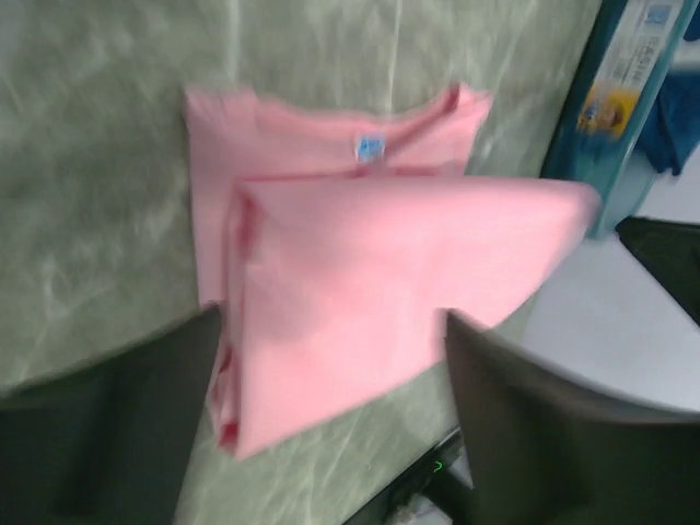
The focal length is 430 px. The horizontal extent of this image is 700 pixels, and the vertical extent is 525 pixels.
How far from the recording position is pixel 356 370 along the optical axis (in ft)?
0.895

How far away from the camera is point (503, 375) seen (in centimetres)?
8.7

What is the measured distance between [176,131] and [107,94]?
2.9 cm

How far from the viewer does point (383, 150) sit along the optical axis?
0.274 metres

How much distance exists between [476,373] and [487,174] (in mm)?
341

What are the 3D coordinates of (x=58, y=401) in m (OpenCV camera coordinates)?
(-0.046, 0.022, 0.067)

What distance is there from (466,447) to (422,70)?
0.795 ft

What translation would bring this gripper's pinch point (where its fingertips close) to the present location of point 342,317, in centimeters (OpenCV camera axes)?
(0.3, 1.3, 10.0)

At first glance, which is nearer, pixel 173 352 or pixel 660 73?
pixel 173 352

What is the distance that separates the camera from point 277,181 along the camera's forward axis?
0.212 m

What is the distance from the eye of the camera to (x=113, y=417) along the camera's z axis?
7.6 centimetres

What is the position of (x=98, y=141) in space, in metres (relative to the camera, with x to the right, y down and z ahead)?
(-0.094, -0.047, 0.160)

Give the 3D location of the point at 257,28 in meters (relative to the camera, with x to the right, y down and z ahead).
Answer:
(-0.040, -0.104, 0.187)

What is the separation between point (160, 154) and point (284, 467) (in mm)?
277

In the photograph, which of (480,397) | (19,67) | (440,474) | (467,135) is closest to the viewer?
(480,397)

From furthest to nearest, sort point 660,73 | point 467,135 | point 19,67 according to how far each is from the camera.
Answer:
point 660,73, point 467,135, point 19,67

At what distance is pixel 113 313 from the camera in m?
0.192

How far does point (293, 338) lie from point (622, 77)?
0.428 meters

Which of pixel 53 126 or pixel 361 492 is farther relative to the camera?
pixel 361 492

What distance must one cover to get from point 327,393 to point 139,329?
115 mm

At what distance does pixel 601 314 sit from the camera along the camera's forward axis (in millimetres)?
705

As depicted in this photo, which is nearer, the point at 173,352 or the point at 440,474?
the point at 173,352

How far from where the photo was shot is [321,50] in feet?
0.706

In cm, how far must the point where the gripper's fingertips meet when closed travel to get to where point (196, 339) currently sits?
4.9

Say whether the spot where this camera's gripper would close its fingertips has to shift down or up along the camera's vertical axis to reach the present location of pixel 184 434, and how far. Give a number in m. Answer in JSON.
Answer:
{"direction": "down", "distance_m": 0.026}

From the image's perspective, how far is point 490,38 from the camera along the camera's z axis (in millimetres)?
319

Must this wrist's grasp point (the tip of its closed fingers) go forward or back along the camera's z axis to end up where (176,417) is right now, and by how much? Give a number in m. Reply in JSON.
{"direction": "back", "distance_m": 0.046}
